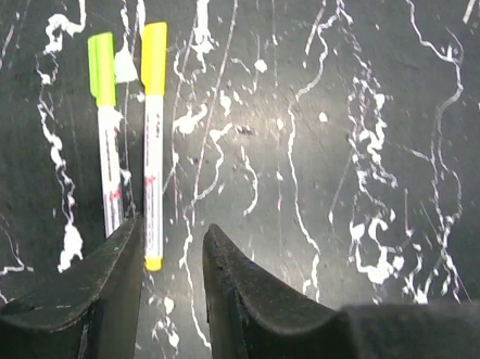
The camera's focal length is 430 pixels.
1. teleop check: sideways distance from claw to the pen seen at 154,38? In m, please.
left: 0.01
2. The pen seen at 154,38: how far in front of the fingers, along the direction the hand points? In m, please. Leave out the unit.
0.13
